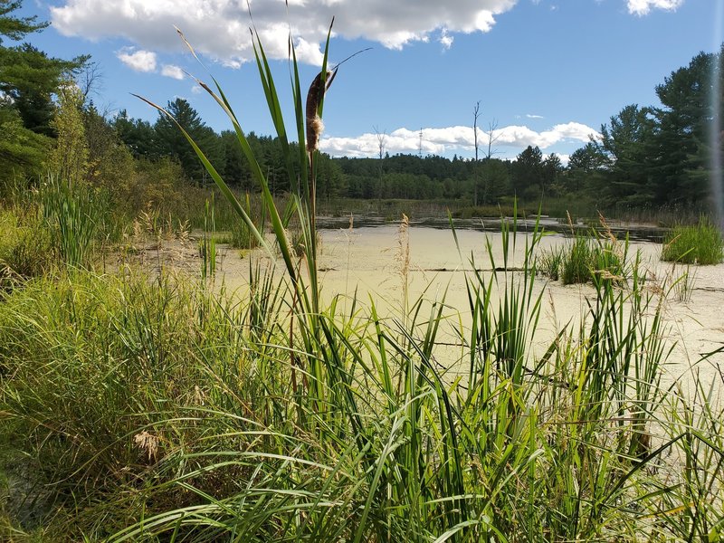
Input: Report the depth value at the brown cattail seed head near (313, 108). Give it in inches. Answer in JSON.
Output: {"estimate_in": 47.7}
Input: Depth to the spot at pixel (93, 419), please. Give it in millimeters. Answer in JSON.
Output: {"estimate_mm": 1561}
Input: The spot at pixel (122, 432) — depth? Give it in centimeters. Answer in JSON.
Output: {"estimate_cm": 153.3}
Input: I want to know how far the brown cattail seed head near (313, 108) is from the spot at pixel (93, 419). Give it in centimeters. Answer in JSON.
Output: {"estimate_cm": 98.1}
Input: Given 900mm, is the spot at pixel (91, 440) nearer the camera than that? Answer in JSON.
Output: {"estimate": false}
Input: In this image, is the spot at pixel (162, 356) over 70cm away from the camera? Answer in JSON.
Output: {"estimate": true}
